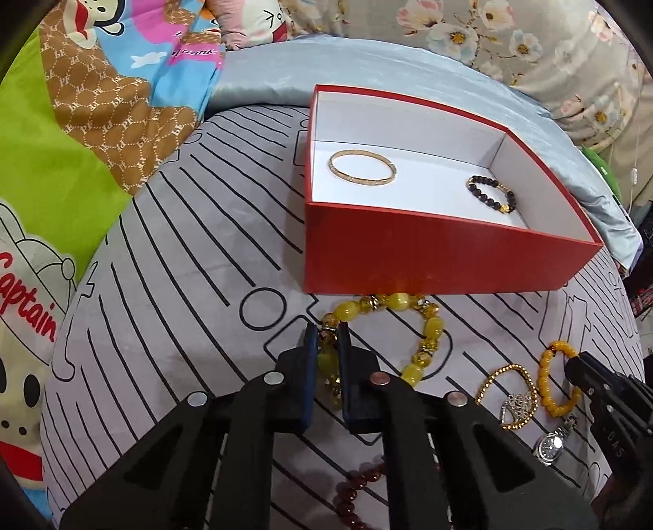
measured depth of point (230, 275) (millimetres) = 140
point (503, 116) to point (218, 321) straight line (millimetres) = 603
point (483, 139) / point (230, 275) distance (millimetres) = 294
range delta point (303, 70) minus point (238, 462) (millimetres) = 271
point (383, 287) or point (503, 116) farther away = point (503, 116)
